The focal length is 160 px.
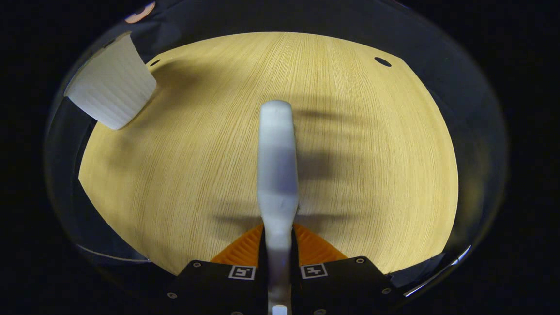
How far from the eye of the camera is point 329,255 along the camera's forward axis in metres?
0.085

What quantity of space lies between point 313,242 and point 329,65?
0.369 meters

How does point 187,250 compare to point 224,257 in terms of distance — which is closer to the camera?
point 224,257

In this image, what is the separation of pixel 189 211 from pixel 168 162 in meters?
0.095

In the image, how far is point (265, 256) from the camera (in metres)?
0.096

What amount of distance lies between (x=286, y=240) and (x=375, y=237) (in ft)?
0.475

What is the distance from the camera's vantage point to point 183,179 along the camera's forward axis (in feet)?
0.622

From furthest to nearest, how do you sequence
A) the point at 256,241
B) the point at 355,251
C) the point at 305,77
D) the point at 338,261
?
the point at 305,77
the point at 355,251
the point at 256,241
the point at 338,261

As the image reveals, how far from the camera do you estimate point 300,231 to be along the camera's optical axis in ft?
0.393

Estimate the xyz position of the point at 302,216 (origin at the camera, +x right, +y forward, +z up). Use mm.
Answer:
(28, 171, -79)

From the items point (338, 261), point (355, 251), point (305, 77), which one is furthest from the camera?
point (305, 77)

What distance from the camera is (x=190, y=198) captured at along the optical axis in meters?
0.180

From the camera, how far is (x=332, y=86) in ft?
0.819

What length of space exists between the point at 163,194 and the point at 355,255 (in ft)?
0.957

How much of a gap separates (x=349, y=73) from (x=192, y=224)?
0.428 meters

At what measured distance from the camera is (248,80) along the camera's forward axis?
0.853 feet

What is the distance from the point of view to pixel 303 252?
0.090 metres

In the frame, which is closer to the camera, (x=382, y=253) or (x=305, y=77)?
(x=382, y=253)

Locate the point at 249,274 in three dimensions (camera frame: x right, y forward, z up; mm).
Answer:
(-16, 64, -76)

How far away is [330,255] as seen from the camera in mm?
86

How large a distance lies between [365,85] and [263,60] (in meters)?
0.236

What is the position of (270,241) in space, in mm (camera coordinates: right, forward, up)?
(-7, 103, -73)

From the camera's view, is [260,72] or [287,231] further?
[260,72]
